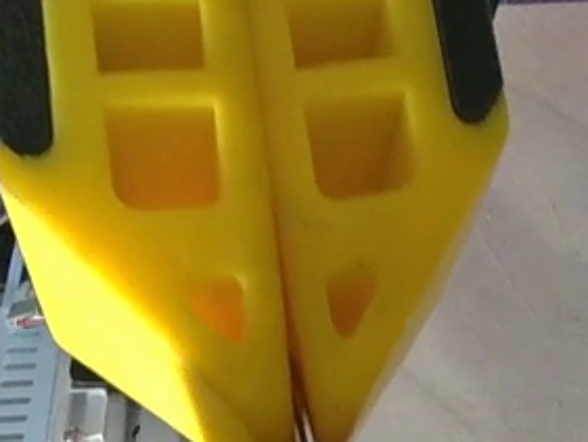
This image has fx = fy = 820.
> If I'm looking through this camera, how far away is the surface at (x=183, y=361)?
2.9 in.
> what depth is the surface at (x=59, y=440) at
16.6 in.
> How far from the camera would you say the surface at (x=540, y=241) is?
20.5 in.
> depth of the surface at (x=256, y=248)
2.9 in.
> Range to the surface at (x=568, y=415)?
17.2 in.
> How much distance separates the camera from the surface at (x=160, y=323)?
2.9 in.
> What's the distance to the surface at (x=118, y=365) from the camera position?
3.3 in.
